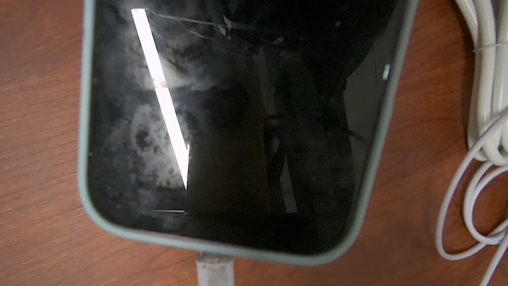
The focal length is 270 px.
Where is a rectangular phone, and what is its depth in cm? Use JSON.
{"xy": [247, 29], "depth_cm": 6.4}
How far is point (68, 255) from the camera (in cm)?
16.0
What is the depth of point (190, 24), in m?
0.064
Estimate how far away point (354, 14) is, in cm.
6.2
